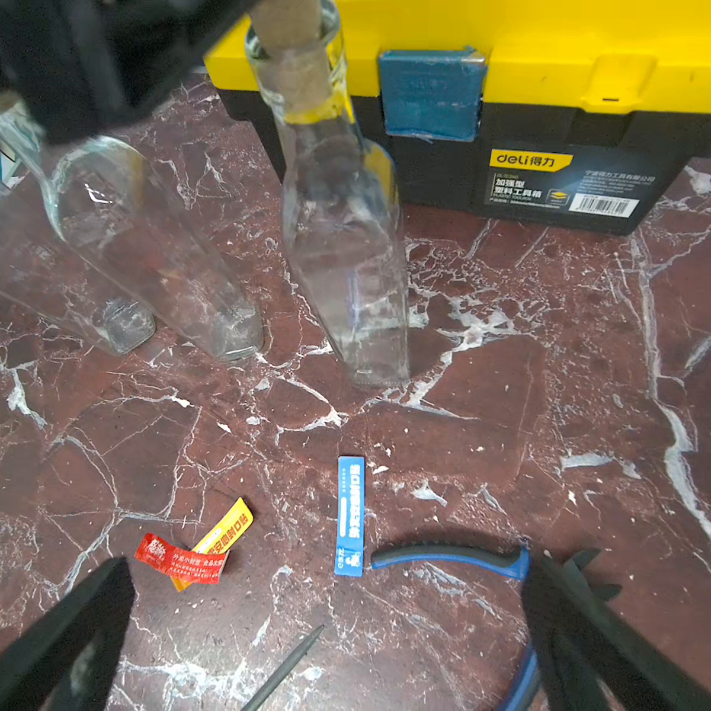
**Question:** Does the yellow toolbox @ (503, 37) lie left or right of the jaws?
A. right
B. left
**Answer:** A.

**Question:** From the tips of the fingers, how far is it to the blue label @ (349, 513)?
A. 15.0 in
B. 9.0 in
**Answer:** B.

**Question:** What is the remaining forward travel for the fingers to reach the yellow toolbox @ (503, 37)?
A. 2.9 in
B. 8.7 in
C. 5.0 in
**Answer:** B.

**Question:** Estimate the vertical offset, in the end effector's frame, from the end-effector axis to the yellow toolbox @ (503, 37).
A. 5.3 in up
B. 5.3 in down
**Answer:** A.

